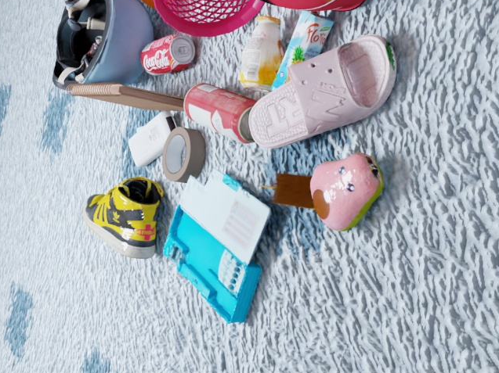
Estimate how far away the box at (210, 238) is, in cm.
109.3
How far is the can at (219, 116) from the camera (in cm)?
110.5
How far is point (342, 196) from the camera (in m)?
0.844
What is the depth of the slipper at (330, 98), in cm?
91.5
